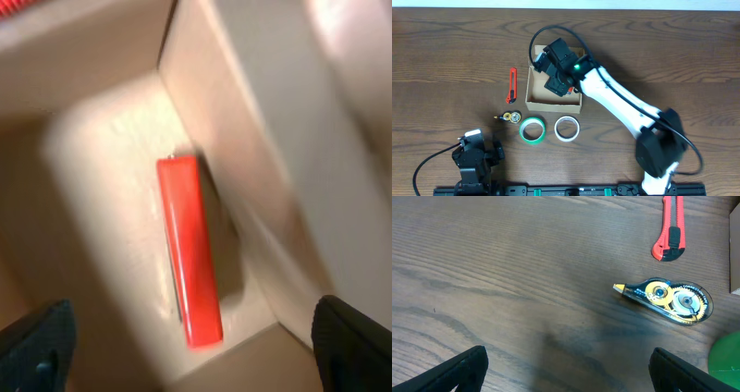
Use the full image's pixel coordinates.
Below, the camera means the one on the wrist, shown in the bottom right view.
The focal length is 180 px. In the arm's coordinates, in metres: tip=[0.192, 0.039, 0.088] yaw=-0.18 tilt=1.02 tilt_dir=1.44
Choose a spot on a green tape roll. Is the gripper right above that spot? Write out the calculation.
Green tape roll: pixel (726, 356)
Going straight down, the gripper lands at: (573, 379)
Error right in the picture ~ 0.139 m
Error up in the picture ~ 0.016 m
Picture right, in the arm's axes = (cos(yaw), sin(yaw)) = (cos(-0.18), sin(-0.18)) = (0.984, -0.179)
Picture up, in the arm's axes = (-sin(yaw), cos(yaw)) = (0.179, 0.984)
Move = error right * picture right + error up * picture up = 0.139 * (0.984, -0.179) + 0.016 * (0.179, 0.984) = (0.140, -0.009) m
Goal = tip + move = (0.192, 0.039) + (0.140, -0.009) = (0.332, 0.030) m
Length of the move = sqrt(0.140**2 + (-0.009)**2) = 0.140 m
Lined up (within 0.02 m)? 0.140 >= 0.02, so no
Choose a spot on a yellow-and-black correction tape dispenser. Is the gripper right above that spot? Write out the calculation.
Yellow-and-black correction tape dispenser: pixel (669, 296)
Going straight down, the gripper lands at: (573, 379)
Error right in the picture ~ 0.112 m
Error up in the picture ~ 0.083 m
Picture right, in the arm's axes = (cos(yaw), sin(yaw)) = (cos(-0.18), sin(-0.18)) = (0.984, -0.179)
Picture up, in the arm's axes = (-sin(yaw), cos(yaw)) = (0.179, 0.984)
Move = error right * picture right + error up * picture up = 0.112 * (0.984, -0.179) + 0.083 * (0.179, 0.984) = (0.125, 0.062) m
Goal = tip + move = (0.192, 0.039) + (0.125, 0.062) = (0.317, 0.101) m
Length of the move = sqrt(0.125**2 + 0.062**2) = 0.140 m
Lined up (within 0.02 m)? 0.140 >= 0.02, so no
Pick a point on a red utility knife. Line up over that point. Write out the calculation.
Red utility knife: pixel (670, 229)
Going straight down, the gripper lands at: (573, 379)
Error right in the picture ~ 0.144 m
Error up in the picture ~ 0.195 m
Picture right, in the arm's axes = (cos(yaw), sin(yaw)) = (cos(-0.18), sin(-0.18)) = (0.984, -0.179)
Picture up, in the arm's axes = (-sin(yaw), cos(yaw)) = (0.179, 0.984)
Move = error right * picture right + error up * picture up = 0.144 * (0.984, -0.179) + 0.195 * (0.179, 0.984) = (0.177, 0.166) m
Goal = tip + move = (0.192, 0.039) + (0.177, 0.166) = (0.369, 0.205) m
Length of the move = sqrt(0.177**2 + 0.166**2) = 0.243 m
Lined up before moving (within 0.02 m)? 0.243 >= 0.02, so no
